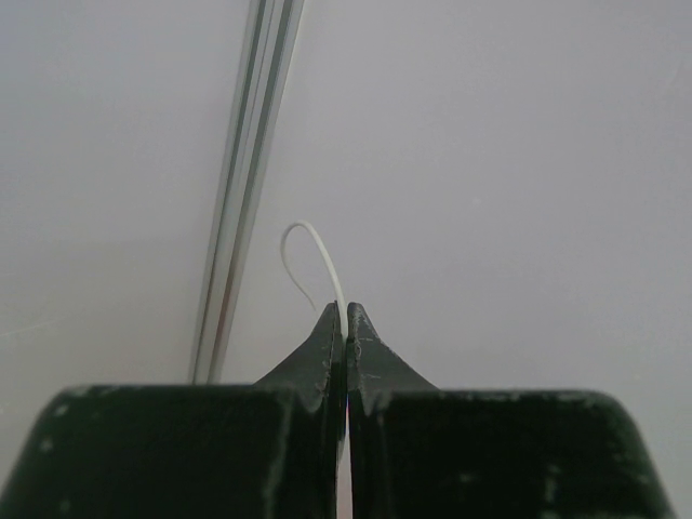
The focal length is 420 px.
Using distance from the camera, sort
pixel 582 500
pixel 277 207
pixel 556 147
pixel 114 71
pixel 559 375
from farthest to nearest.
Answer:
pixel 277 207 → pixel 114 71 → pixel 559 375 → pixel 556 147 → pixel 582 500

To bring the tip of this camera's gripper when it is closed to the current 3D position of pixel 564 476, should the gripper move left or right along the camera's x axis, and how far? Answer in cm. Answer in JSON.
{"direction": "right", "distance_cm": 1.7}

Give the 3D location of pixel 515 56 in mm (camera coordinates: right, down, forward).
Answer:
(99, -123, 250)

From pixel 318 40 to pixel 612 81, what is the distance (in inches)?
8.60

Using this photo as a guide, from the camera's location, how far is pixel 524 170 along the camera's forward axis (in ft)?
0.86

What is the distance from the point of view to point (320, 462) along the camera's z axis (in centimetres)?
5.3

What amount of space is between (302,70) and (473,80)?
15.4cm

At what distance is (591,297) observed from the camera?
0.829 feet

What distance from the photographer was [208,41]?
1.111 feet

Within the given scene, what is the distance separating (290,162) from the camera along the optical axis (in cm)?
38.9

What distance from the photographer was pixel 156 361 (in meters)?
0.50

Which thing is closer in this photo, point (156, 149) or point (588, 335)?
point (588, 335)

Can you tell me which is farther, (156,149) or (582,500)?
(156,149)

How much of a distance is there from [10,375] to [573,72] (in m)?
0.50

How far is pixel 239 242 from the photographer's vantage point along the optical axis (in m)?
0.46

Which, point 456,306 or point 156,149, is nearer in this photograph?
point 456,306

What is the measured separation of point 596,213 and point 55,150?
0.36 meters

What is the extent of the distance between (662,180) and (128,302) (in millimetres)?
448

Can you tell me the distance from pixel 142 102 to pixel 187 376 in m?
0.37

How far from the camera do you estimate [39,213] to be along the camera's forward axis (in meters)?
0.32

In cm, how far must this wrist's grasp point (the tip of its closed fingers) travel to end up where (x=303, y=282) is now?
26.7

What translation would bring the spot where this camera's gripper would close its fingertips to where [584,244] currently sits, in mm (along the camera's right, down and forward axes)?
(141, -28, 100)

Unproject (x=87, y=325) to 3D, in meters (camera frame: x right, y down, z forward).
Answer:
(-0.254, 0.061, 0.405)

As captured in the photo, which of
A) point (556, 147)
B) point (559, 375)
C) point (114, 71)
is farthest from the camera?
point (114, 71)

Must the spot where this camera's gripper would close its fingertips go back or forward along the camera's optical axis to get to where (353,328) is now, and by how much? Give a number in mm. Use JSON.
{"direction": "back", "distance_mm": 33}

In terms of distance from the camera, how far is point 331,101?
34.4 centimetres

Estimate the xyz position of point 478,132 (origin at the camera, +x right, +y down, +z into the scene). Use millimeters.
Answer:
(84, -85, 274)
